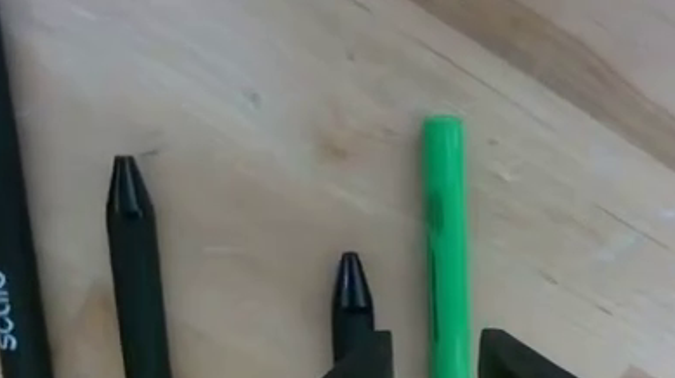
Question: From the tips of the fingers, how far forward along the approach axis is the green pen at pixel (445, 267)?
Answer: Approximately 2.4cm

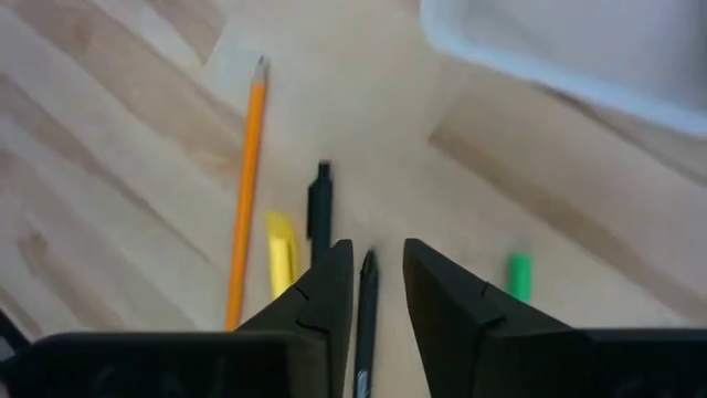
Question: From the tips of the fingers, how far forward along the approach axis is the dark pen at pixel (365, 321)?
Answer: Approximately 5.3cm

